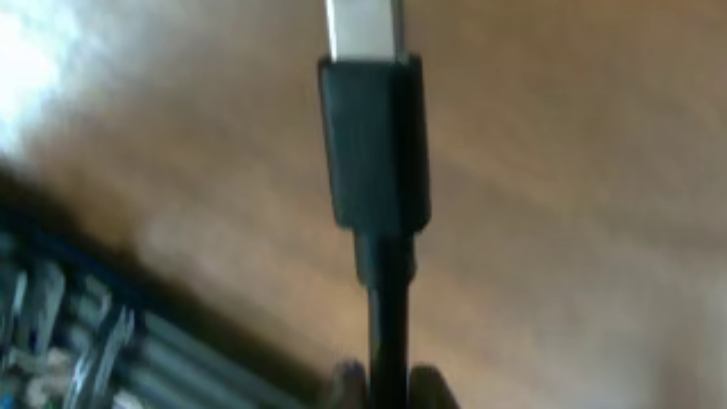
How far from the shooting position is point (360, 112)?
3.31 inches

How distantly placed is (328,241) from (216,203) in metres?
0.065

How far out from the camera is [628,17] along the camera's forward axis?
29.5cm

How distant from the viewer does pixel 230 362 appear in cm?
41.1

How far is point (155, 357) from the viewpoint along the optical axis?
1.381ft

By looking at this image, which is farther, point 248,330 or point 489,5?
point 248,330

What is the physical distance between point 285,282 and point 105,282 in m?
0.101

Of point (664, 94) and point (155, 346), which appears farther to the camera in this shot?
point (155, 346)

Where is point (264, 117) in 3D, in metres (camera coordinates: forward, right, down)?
(0.370, -0.049, -0.044)

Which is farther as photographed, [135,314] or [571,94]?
[135,314]

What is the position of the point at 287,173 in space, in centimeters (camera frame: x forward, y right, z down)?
(37.5, -3.8, -1.6)

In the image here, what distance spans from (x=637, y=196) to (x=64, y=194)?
31.1cm

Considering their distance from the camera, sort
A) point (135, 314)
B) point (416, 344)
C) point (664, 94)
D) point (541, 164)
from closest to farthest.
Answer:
point (664, 94), point (541, 164), point (416, 344), point (135, 314)

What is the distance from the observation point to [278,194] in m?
0.380

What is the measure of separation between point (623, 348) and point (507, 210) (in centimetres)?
8.3

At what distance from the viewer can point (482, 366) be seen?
1.213 ft

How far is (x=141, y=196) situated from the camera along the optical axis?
0.412 meters

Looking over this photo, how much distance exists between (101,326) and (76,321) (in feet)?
0.063

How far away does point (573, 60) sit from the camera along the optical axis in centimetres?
30.8

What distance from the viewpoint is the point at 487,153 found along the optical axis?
1.099 ft

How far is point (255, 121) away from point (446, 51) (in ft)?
0.347

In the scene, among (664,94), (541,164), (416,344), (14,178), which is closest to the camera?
(664,94)

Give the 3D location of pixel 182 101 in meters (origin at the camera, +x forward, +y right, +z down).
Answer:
(0.384, -0.093, -0.054)
